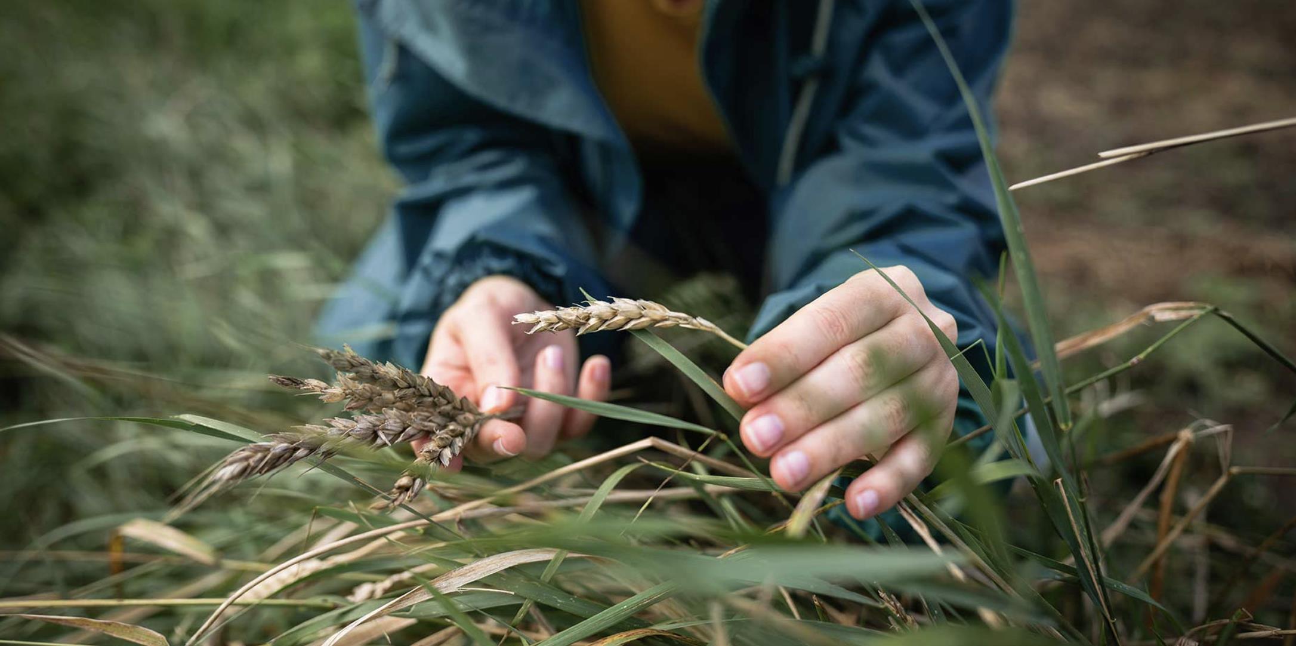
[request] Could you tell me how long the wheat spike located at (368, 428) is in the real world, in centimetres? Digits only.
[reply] 11
